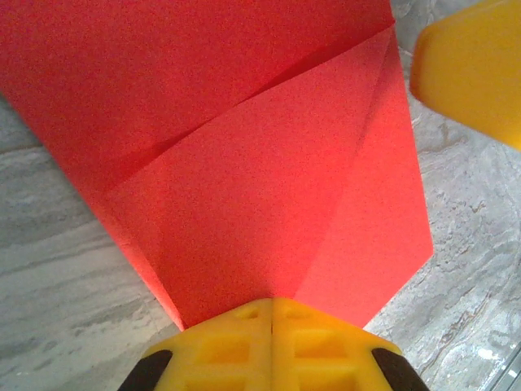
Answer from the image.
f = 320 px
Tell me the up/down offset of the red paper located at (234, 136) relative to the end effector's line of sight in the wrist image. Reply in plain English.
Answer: Looking through the wrist camera, the vertical separation between the gripper's forward line and the red paper located at (234, 136) is 5.2 centimetres up.
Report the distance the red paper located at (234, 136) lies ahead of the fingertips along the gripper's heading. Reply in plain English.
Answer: The remaining forward travel before the fingers are even with the red paper located at (234, 136) is 0.6 centimetres.
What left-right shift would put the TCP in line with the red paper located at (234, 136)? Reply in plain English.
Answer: Measured left/right from the fingertips, the red paper located at (234, 136) sits 0.9 centimetres left.
